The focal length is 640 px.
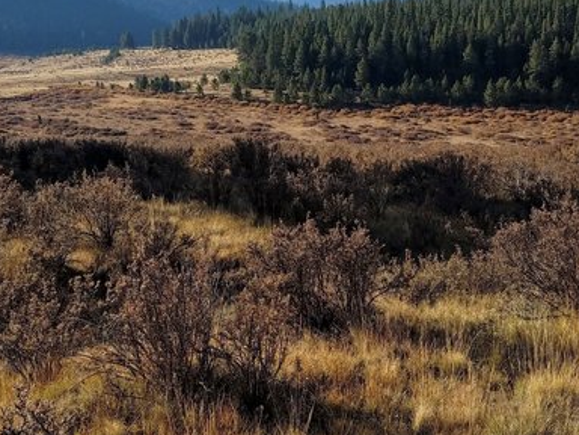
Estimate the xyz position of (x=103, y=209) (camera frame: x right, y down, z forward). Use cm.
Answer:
(-246, -14, 872)

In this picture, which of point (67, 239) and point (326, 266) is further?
point (67, 239)

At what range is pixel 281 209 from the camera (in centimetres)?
1142

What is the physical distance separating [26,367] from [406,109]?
71704 millimetres

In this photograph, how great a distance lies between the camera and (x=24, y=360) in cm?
518

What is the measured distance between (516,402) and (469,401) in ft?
1.10

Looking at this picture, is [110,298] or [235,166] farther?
[235,166]

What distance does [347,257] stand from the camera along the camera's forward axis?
6204 mm

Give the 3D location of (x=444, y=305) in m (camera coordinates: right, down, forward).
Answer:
(1.62, 0.90, 6.73)

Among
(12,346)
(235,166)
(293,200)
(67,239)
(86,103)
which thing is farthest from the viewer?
(86,103)

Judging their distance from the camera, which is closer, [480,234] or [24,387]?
[24,387]

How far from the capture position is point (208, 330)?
471 cm

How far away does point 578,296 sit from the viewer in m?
6.01

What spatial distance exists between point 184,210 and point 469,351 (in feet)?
23.3

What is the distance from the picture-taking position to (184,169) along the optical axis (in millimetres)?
13954

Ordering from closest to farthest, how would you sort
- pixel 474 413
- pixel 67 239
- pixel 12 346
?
pixel 474 413 → pixel 12 346 → pixel 67 239

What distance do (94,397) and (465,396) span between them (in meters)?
2.55

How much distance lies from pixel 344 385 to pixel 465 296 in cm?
269

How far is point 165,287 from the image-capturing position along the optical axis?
4817 millimetres

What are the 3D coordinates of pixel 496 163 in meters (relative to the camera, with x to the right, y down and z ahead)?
(4.74, -1.23, 14.26)

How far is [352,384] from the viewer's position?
4.81 meters

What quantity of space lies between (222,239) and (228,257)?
925 mm

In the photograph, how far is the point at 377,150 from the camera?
16.7 meters
